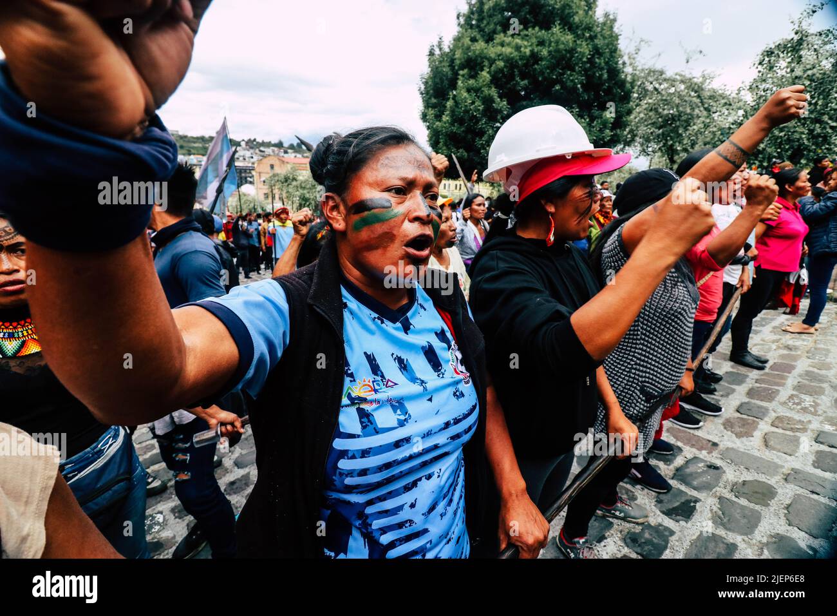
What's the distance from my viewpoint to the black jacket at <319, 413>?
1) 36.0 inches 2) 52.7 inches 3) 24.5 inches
3
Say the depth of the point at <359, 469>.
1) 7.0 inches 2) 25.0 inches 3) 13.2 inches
2
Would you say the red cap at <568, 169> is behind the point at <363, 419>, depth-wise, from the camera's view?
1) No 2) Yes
2
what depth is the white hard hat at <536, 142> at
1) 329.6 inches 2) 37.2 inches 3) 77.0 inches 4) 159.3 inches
2
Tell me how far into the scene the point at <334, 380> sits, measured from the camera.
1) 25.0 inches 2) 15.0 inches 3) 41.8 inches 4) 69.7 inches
1
